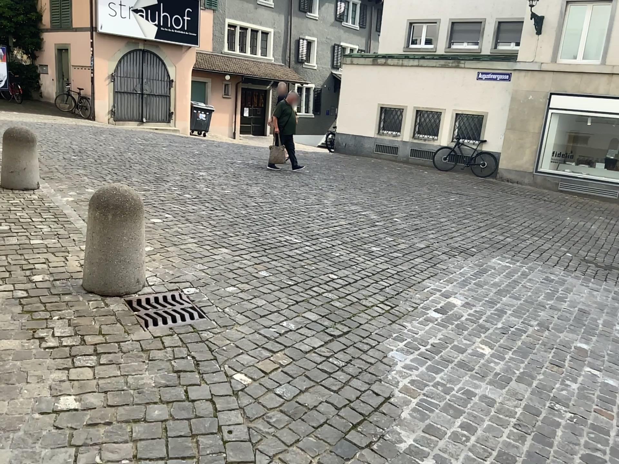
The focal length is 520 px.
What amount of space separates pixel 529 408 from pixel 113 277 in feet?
8.47

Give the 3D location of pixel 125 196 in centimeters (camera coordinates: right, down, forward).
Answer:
(-114, -23, 330)

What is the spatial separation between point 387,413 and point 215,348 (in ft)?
3.18

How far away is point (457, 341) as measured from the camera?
347cm

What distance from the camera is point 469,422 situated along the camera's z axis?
2.51 meters

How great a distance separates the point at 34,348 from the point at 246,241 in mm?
2588

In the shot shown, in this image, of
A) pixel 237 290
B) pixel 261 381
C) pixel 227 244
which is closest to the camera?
pixel 261 381

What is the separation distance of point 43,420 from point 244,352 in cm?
104

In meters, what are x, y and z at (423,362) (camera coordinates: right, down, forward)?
(0.70, 0.77, 3.06)

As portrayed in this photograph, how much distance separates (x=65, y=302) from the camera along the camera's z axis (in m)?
3.14

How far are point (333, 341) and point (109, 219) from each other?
1.59 m

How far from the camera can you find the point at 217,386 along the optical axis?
96.0 inches

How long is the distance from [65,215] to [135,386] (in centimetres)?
313

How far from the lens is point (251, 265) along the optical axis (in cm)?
430

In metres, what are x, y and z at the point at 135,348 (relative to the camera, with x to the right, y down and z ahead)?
(-0.88, 0.60, 2.69)

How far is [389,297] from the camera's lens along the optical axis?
4.09m

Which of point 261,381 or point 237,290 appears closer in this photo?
point 261,381

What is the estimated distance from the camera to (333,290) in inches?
159

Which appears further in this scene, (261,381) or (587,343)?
(587,343)

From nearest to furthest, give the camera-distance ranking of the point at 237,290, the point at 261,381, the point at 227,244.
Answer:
1. the point at 261,381
2. the point at 237,290
3. the point at 227,244

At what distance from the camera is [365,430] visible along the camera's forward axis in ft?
7.59

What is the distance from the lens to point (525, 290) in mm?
4977
